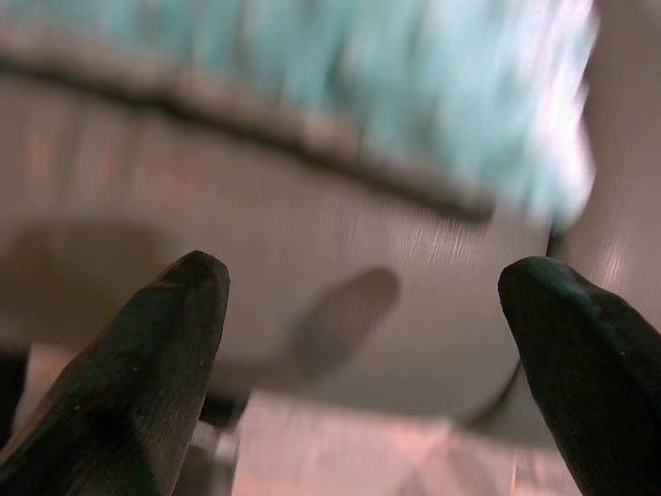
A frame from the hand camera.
Relative to the camera, is point x=348, y=446 nearer than point x=187, y=238?
no
Let me check the distance from point x=187, y=238 to point x=297, y=269. A rough figure will do.
4 centimetres
From the camera's point of view, which is nearer: point x=531, y=276 or point x=297, y=269?
point x=531, y=276
Report the depth value at point x=193, y=371. A rough figure will do.
8 centimetres
For this image, determine the depth of point x=374, y=212. A rough figure will do.
14 centimetres
Let me know the depth of point x=294, y=281. A rough figure will do.
14 centimetres
